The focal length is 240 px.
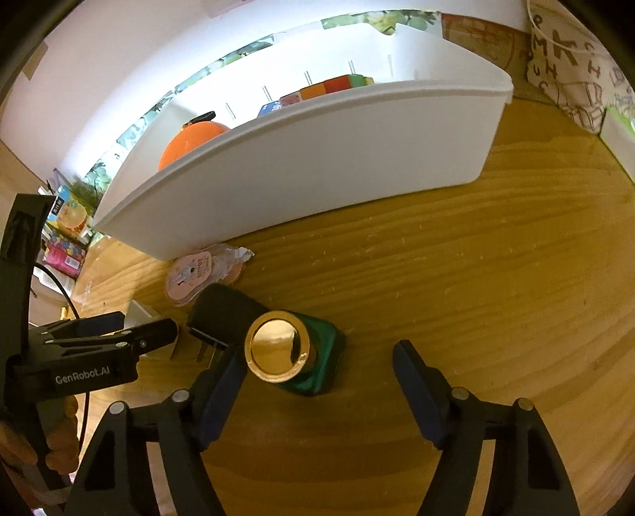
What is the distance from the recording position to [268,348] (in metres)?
0.096

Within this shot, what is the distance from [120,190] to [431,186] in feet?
0.854

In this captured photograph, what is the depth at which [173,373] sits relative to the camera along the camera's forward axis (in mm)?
154

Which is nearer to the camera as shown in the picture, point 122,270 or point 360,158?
point 360,158

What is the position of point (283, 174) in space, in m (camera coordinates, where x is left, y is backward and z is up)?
(0.021, -0.123, 0.058)

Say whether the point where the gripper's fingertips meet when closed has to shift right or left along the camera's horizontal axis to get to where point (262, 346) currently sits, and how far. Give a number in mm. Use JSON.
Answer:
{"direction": "left", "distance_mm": 26}

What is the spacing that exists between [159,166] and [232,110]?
18.0 cm

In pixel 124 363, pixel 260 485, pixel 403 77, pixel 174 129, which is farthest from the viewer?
pixel 174 129

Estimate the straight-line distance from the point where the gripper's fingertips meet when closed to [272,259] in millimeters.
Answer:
71

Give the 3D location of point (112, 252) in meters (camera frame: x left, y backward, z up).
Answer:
(0.316, -0.268, 0.042)

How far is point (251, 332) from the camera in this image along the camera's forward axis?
0.326 ft

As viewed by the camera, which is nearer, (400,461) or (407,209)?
(400,461)

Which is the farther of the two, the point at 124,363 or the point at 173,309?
the point at 173,309

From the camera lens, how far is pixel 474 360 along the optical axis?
105 mm

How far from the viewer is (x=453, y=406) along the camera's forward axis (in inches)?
2.60

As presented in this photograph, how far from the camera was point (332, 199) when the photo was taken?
14.9cm

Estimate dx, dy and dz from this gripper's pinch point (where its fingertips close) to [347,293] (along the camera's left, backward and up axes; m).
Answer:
(-0.014, -0.010, 0.029)

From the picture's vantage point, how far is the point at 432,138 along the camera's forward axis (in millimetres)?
102

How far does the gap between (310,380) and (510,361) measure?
0.106 m

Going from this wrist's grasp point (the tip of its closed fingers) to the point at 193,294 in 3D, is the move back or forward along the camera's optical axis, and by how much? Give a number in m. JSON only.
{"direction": "forward", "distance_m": 0.025}

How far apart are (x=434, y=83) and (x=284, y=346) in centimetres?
13.0

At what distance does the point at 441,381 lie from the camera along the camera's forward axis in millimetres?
77

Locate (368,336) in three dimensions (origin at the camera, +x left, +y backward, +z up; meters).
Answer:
(-0.025, -0.127, -0.030)

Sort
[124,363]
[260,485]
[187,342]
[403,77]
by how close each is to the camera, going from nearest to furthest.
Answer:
[124,363] → [260,485] → [187,342] → [403,77]

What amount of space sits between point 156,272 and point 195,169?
0.146 metres

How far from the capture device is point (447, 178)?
134 millimetres

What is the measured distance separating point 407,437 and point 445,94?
0.165m
